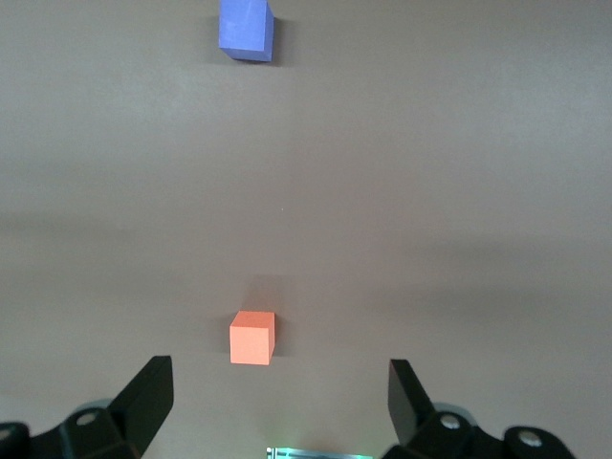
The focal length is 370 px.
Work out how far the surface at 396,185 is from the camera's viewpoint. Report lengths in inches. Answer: ~22.2 in
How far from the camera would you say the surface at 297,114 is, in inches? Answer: ~21.6 in
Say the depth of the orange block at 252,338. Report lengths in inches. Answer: ~22.4 in
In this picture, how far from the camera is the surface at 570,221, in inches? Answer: ~22.2 in
